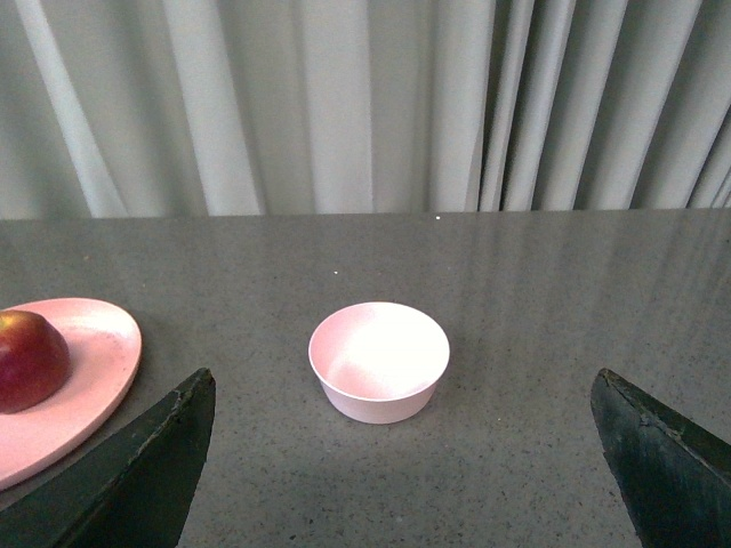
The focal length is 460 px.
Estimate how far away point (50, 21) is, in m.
0.562
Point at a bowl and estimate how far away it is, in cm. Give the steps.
Pixel: (379, 354)
Opposite edges: (315, 329), (434, 389)
Size in the image = sqrt((434 - 315)^2 + (389 - 329)^2) = 133 px
Real size: about 12.1 cm
Distance from the camera = focal length * real size / size in the image = 460 * 12.1 / 133 = 41.8 cm
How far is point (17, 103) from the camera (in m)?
0.662
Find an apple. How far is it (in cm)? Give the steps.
Pixel: (34, 351)
Opposite edges: (35, 313), (35, 404)
Size in the image = 404 - 313 = 91 px
Real size: about 7.9 cm
Distance from the camera = focal length * real size / size in the image = 460 * 7.9 / 91 = 39.9 cm
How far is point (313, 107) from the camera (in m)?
0.651
